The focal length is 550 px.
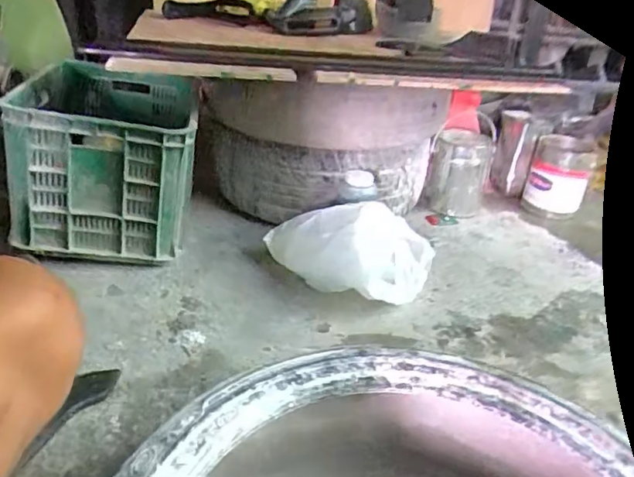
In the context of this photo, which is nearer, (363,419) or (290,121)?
(363,419)

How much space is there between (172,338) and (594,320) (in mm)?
828

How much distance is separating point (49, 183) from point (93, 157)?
10.1cm

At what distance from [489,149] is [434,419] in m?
0.876

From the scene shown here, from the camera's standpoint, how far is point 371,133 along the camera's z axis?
118.4 centimetres

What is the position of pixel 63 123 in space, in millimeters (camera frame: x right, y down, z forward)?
(-448, -203, 970)

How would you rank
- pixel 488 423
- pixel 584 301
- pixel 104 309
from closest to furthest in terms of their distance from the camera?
1. pixel 488 423
2. pixel 104 309
3. pixel 584 301

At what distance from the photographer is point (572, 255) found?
4.410 feet

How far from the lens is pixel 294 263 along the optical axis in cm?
115.9

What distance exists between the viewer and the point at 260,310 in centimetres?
106.1

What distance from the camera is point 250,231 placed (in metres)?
1.336

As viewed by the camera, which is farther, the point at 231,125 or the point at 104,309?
the point at 231,125

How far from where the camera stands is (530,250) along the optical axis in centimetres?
134.5

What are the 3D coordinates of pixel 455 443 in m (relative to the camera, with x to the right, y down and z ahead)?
(0.180, 0.265, 0.711)

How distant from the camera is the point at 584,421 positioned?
57.3 cm

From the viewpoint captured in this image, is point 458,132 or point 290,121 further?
point 458,132

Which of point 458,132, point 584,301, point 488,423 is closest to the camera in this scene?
point 488,423

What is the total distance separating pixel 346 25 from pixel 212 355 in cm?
95.8

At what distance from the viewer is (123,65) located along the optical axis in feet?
3.432

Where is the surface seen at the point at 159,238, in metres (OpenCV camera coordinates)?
(-0.320, -0.001, 1.116)

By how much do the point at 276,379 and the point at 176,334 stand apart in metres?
0.440

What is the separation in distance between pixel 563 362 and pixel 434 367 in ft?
1.553

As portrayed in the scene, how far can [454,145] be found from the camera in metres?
1.414
